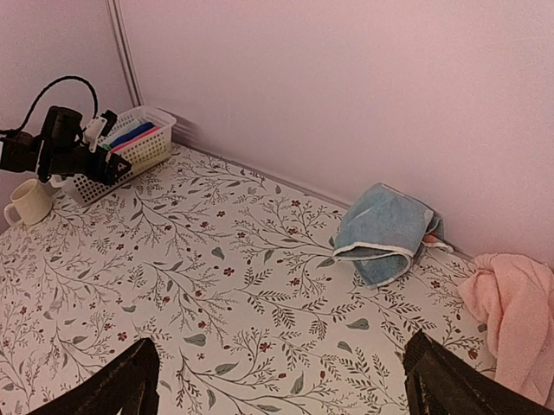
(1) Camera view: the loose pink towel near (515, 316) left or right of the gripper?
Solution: right
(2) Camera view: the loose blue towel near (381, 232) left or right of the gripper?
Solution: right
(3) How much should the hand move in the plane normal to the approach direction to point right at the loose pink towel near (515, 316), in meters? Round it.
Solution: right 0.32m, down 0.17m
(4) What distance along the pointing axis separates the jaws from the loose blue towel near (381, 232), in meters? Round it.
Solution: approximately 0.30m
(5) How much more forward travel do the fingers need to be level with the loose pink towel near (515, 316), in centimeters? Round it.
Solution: approximately 13cm
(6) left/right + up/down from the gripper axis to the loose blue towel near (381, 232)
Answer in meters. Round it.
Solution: right 0.15m, down 0.12m
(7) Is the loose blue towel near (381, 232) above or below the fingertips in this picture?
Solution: above
